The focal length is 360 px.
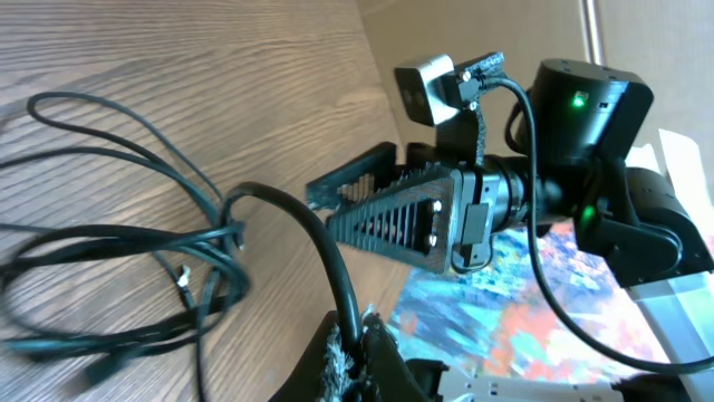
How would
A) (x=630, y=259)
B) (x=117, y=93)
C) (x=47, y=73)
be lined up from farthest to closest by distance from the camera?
(x=117, y=93) > (x=47, y=73) > (x=630, y=259)

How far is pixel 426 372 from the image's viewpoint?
46.8 centimetres

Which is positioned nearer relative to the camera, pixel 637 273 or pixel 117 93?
pixel 637 273

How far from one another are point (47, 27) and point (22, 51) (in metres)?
0.032

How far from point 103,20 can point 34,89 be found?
0.098 meters

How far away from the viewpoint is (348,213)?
0.208 meters

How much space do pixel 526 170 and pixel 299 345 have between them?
1.248ft

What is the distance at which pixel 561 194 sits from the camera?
26.9cm

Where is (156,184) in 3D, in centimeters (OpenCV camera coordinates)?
(-19.9, -1.7, 35.7)

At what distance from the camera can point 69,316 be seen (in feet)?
0.918

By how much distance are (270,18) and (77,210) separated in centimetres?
39.5

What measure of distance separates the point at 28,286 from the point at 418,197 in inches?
11.32

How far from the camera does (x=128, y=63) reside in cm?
34.9

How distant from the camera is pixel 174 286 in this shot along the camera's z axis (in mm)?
357

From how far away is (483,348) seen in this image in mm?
1151

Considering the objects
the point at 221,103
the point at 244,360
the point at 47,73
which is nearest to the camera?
the point at 47,73

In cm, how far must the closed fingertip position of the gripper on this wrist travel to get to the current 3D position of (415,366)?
43.6

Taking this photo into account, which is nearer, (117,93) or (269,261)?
(117,93)

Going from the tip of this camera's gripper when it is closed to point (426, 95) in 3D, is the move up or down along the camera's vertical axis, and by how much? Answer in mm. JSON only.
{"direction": "up", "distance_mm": 98}

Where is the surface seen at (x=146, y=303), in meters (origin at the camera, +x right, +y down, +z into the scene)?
(-0.195, 0.094, 0.332)

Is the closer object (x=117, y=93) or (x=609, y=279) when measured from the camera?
(x=117, y=93)

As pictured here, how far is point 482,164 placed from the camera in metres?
0.245

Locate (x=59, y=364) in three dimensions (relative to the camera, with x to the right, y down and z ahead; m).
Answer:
(-0.225, 0.123, 0.270)

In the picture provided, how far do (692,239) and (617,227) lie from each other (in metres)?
0.051

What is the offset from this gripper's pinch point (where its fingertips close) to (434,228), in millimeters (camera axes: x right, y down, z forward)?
(47, -18, 122)

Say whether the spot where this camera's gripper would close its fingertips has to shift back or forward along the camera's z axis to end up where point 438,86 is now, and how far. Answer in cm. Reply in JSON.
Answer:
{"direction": "forward", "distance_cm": 12.6}

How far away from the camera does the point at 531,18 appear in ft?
2.327
